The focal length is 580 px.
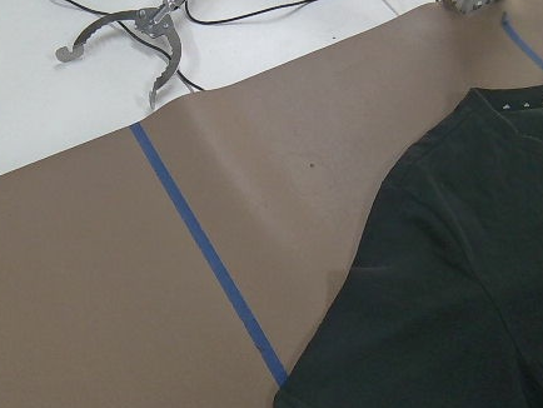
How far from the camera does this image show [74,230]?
467 mm

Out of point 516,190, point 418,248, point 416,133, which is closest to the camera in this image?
point 418,248

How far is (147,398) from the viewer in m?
0.41

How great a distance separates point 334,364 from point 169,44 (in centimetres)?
46.5

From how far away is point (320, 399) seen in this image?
0.41m

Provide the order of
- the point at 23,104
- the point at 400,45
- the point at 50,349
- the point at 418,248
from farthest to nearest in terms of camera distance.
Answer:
the point at 23,104 → the point at 400,45 → the point at 418,248 → the point at 50,349

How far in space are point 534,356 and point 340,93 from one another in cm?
28.3

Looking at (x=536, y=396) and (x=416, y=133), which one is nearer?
(x=536, y=396)

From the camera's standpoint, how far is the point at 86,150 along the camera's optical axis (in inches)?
19.94

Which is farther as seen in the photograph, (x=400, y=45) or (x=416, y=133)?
(x=400, y=45)

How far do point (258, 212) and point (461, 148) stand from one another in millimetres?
192

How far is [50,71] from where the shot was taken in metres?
0.68

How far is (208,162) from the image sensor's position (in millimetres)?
511

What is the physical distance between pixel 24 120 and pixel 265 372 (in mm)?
412

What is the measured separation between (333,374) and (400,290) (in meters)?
0.09

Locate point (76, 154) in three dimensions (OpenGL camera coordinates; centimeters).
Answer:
(-17.1, 4.3, -50.4)

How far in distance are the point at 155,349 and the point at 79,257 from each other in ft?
0.32

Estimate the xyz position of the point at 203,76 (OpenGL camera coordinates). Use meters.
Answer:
(-0.083, 0.154, -0.702)

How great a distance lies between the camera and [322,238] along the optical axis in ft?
1.58

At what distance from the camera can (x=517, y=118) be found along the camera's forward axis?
55.2cm

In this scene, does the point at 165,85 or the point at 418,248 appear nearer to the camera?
the point at 418,248

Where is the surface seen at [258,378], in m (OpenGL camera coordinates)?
(-0.010, -0.126, -0.421)

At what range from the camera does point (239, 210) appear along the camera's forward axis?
489 millimetres
